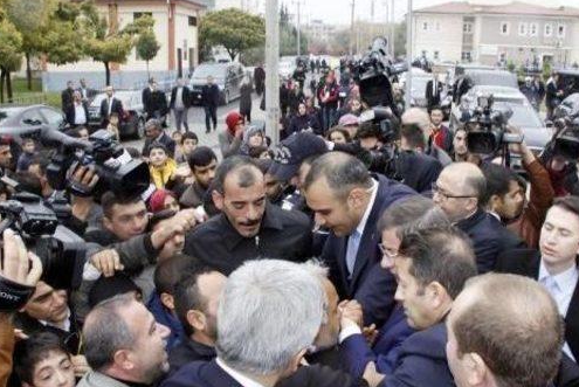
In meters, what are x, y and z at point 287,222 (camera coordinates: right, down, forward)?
(-0.01, 0.17, 4.34)

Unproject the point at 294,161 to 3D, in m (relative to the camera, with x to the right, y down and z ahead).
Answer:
(0.03, -0.21, 4.95)

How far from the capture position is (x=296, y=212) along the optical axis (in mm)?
4579

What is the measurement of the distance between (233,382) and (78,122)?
14.7 meters

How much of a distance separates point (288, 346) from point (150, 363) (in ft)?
2.73

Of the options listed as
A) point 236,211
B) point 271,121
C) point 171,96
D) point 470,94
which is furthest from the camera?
point 171,96

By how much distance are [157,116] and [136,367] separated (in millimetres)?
17489

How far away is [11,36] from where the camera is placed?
75.6 feet

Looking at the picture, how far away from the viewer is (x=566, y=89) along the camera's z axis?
26.9 m

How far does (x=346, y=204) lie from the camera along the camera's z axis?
3.71 metres

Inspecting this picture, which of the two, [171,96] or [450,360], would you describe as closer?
[450,360]

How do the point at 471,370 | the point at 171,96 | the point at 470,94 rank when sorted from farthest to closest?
1. the point at 171,96
2. the point at 470,94
3. the point at 471,370

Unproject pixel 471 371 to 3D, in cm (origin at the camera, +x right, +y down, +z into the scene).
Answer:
(52, 51, 211)

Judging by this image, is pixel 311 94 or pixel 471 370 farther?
pixel 311 94

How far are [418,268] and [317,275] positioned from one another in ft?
1.17

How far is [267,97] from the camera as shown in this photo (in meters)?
10.2

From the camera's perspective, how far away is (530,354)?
2062 mm

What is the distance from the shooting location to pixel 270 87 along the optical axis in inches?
399

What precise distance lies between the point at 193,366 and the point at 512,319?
989 mm

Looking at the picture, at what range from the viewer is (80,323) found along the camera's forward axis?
3977 millimetres

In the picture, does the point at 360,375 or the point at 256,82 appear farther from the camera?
the point at 256,82

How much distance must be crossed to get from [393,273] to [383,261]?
76mm

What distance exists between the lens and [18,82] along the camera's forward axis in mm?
42601
